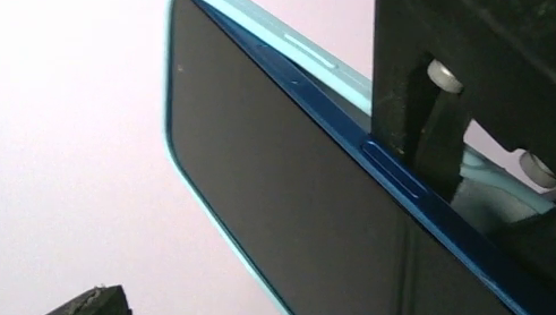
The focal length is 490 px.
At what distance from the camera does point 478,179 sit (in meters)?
0.099

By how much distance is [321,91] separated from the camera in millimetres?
114

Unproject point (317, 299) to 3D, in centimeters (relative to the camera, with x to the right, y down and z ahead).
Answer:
(1.1, 3.9, 13.5)

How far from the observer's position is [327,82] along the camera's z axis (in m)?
0.114

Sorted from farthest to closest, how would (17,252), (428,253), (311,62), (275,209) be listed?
1. (17,252)
2. (275,209)
3. (311,62)
4. (428,253)

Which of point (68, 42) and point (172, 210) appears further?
point (172, 210)

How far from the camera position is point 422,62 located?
81 mm

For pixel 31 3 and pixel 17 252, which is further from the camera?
pixel 17 252

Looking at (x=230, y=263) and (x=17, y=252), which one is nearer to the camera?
(x=17, y=252)

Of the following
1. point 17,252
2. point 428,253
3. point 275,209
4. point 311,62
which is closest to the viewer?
point 428,253

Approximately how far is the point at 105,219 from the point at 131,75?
124 millimetres

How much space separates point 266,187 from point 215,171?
0.099 ft

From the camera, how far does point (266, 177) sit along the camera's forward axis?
0.135 m

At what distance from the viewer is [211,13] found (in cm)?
13.4

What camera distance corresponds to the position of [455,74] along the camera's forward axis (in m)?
0.073

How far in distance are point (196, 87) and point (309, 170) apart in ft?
0.179

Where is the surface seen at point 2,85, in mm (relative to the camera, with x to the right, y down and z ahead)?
(-209, -56, 394)

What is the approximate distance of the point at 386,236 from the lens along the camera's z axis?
0.328 ft

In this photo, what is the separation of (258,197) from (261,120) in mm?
26

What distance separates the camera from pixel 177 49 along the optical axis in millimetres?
156

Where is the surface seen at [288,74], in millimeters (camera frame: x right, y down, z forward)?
(3, -20, 117)

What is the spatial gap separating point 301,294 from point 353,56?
0.340 meters

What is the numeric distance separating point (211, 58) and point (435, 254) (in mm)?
83
